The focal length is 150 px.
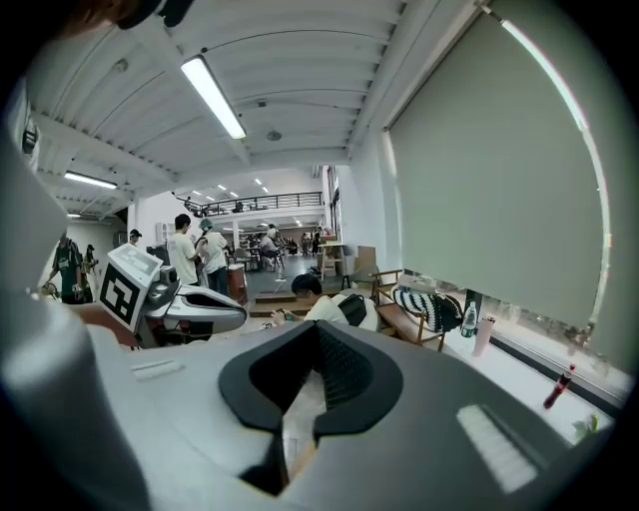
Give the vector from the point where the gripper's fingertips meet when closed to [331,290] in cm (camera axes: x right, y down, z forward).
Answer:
(22.9, 65.5, 247.0)

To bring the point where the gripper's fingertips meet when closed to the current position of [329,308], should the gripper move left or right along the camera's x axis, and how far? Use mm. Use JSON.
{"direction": "right", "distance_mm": 89}

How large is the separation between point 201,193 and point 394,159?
551.2 cm

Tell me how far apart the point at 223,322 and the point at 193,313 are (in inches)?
1.57

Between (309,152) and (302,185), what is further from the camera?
(302,185)

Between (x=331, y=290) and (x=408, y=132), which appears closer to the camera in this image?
(x=408, y=132)

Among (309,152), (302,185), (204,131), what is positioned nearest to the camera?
(204,131)

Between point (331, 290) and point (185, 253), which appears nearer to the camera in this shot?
point (185, 253)

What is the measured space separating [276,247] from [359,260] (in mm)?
2715

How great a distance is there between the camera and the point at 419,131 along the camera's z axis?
3.500 ft

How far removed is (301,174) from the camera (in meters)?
4.22

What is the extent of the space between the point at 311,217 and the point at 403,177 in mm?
3428

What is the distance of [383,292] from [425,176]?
115.6 cm

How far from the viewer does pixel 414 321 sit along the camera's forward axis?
3.540 feet

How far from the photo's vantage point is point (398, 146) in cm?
145.4

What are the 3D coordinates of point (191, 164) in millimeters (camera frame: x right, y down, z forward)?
(-2585, -1745, 2248)

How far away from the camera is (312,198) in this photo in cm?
444.5

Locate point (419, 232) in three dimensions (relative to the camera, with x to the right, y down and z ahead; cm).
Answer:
(101.9, -18.7, 136.0)

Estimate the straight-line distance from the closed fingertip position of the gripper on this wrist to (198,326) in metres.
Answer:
0.16

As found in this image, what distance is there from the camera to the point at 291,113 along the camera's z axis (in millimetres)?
1610

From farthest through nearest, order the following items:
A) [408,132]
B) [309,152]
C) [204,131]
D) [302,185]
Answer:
[302,185] > [309,152] > [204,131] > [408,132]

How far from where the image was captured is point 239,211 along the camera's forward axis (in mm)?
4334

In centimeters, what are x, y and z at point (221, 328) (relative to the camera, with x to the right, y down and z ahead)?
(-12.8, 10.3, 16.4)

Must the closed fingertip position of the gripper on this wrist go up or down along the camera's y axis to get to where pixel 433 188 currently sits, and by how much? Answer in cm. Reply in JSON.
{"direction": "up", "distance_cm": 60.3}

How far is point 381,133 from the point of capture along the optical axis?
1624mm

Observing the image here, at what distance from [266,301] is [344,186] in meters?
2.93

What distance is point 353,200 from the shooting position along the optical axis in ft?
9.08
